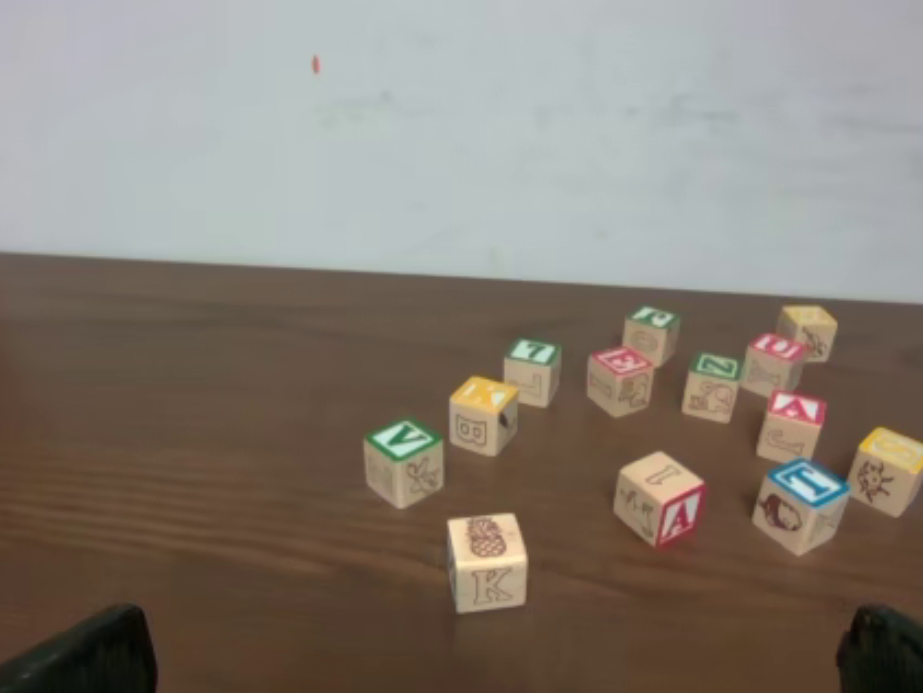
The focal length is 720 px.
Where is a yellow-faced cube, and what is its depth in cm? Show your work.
Location: (483, 398)
Endpoints: (483, 378), (483, 452)
Span in pixels = 452 - 378 = 74 px
True span: about 4.3 cm
Depth = focal length * true span / span in pixels = 720 * 4.3 / 74 = 41.8 cm
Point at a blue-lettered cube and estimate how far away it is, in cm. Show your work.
Location: (801, 505)
Endpoints: (778, 541), (822, 468)
Span in pixels = sqrt((822 - 778)^2 + (541 - 468)^2) = 85 px
True span: about 4.2 cm
Depth = focal length * true span / span in pixels = 720 * 4.2 / 85 = 35.6 cm
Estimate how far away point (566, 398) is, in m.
0.459
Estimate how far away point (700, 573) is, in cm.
33.2
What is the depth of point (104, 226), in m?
0.638
